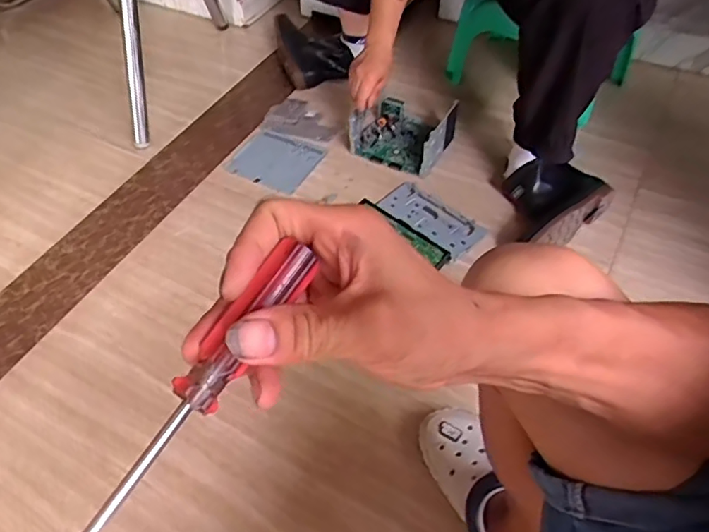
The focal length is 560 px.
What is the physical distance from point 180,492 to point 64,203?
0.668m

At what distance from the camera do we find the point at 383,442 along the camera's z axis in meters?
0.816

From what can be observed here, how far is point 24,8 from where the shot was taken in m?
1.591

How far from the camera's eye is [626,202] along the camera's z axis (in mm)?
1094

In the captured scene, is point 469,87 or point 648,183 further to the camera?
point 469,87

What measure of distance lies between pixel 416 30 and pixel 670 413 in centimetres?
140.4

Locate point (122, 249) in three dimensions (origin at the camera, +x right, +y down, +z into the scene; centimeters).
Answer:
(-44.9, -3.2, 104.5)

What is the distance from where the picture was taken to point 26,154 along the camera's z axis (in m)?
1.197

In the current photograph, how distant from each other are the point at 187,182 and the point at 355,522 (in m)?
0.750

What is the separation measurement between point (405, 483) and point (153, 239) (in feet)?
2.121

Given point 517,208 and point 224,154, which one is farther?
point 224,154

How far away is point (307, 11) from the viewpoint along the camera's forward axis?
1500mm

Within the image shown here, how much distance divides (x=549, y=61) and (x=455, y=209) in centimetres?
36.4

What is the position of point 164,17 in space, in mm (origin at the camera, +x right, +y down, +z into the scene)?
(-517, -672, 1472)

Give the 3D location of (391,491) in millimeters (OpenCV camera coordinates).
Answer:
(50, 310, 769)

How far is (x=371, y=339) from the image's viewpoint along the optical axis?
0.230 m

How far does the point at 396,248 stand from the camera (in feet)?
0.833

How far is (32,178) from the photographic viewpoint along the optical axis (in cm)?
115.1

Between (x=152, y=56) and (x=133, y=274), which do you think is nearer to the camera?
(x=133, y=274)

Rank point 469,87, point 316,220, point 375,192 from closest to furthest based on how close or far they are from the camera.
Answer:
point 316,220, point 375,192, point 469,87

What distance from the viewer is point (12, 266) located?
1.010 meters

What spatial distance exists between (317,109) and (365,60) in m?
0.216

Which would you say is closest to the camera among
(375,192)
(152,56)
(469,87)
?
(375,192)
